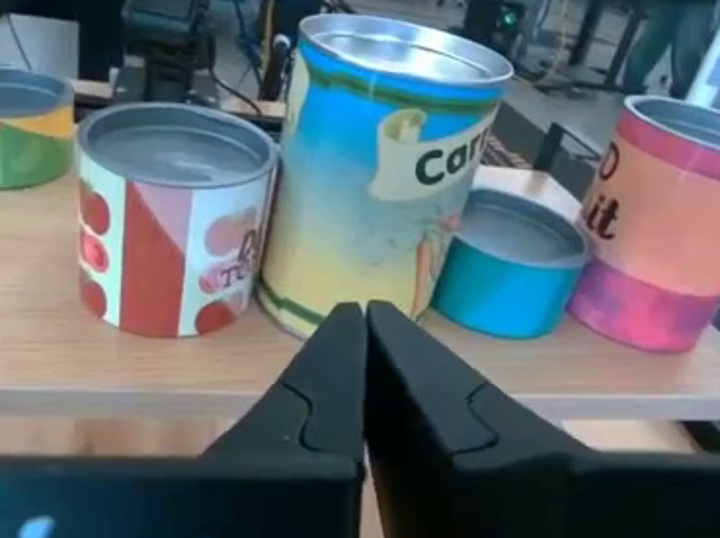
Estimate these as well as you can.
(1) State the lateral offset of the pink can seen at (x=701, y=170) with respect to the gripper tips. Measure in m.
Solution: right by 0.128 m
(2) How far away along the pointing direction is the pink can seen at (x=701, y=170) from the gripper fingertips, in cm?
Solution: approximately 11.4 cm
